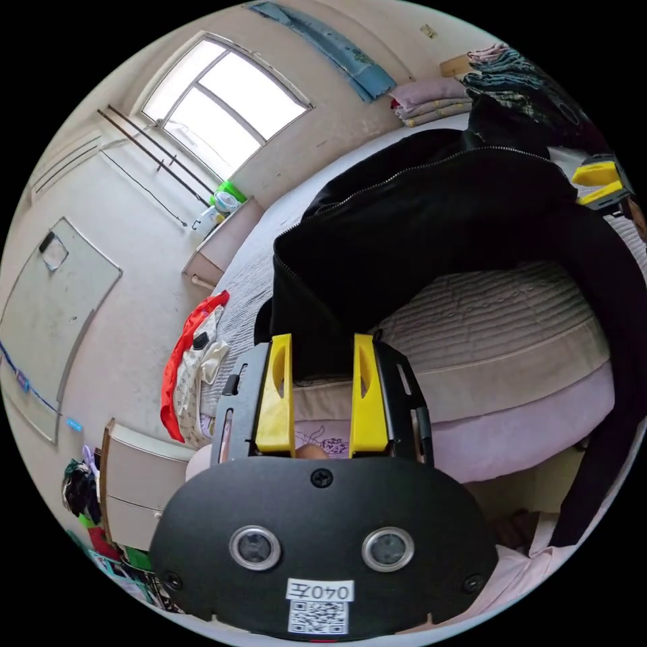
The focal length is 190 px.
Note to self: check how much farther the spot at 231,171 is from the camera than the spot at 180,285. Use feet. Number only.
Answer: 1.4
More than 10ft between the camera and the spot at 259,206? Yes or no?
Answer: no
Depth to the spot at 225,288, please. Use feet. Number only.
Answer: 2.9
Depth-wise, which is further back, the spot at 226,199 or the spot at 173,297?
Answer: spot at 226,199
